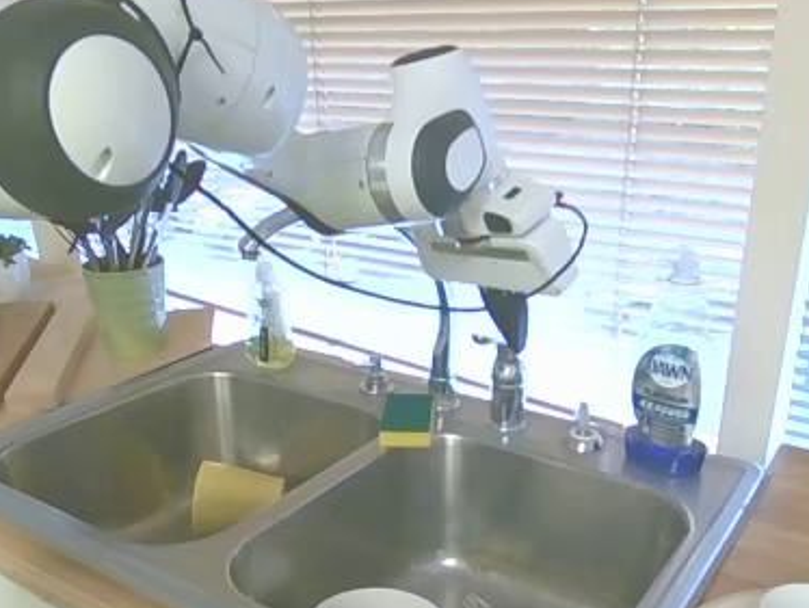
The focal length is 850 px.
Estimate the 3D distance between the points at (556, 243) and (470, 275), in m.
0.126
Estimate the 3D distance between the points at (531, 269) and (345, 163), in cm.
21.7
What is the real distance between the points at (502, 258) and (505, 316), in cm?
8.7
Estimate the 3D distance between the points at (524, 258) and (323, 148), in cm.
22.6
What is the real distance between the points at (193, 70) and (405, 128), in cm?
26.3
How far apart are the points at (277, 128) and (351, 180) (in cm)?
18.3
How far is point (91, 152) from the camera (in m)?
0.396
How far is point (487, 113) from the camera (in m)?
0.802
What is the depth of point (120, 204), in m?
0.425
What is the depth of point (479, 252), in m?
0.895
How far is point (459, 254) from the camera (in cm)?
91.8
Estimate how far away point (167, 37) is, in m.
0.481
